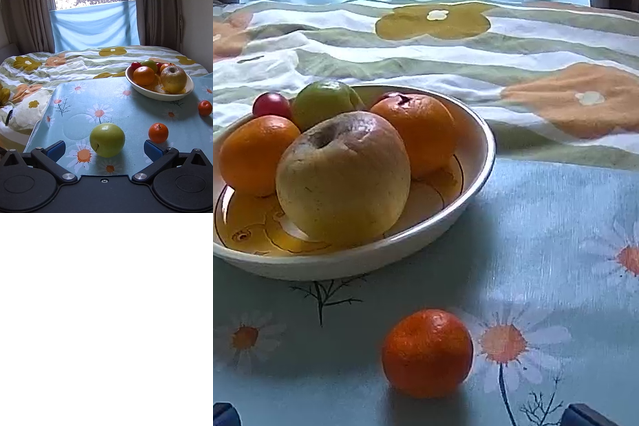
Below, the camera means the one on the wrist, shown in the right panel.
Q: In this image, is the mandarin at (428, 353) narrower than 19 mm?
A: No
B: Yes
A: A: No
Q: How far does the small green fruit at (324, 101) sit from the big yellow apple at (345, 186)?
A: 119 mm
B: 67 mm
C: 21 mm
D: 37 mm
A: A: 119 mm
